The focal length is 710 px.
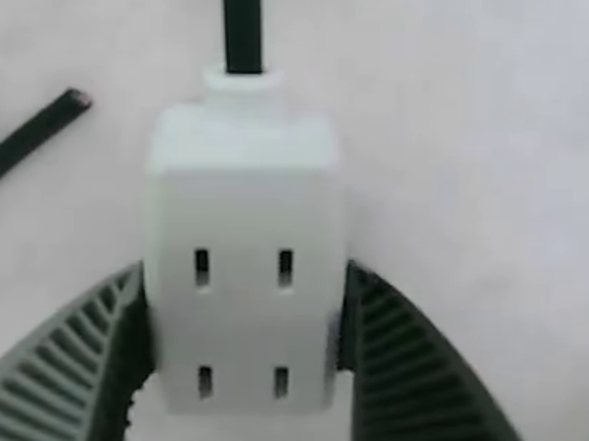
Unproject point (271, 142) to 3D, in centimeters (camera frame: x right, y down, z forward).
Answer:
(-0.3, -1.1, 9.8)

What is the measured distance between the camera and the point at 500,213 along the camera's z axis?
11.5 cm

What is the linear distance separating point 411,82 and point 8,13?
0.178 ft

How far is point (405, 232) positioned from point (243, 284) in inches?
1.06

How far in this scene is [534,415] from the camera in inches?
5.74

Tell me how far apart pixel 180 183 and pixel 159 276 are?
0.054 feet

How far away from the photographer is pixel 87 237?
0.357 feet

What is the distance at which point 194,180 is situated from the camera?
9.9 centimetres

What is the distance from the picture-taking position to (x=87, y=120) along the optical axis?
0.317 feet

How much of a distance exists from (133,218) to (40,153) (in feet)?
0.057

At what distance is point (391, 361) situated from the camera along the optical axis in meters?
0.107

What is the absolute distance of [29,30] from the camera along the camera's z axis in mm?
87

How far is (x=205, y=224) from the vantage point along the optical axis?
0.337 ft

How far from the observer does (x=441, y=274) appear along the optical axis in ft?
0.399

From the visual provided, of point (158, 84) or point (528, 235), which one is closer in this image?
point (158, 84)

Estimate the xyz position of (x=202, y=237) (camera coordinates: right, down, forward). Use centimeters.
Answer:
(-1.3, 0.2, 10.4)

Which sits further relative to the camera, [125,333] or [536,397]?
[536,397]

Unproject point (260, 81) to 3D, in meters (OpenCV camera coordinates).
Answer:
(-0.004, -0.019, 0.096)

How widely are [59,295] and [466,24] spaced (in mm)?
75

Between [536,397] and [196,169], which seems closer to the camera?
[196,169]

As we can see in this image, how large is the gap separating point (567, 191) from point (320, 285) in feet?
0.130
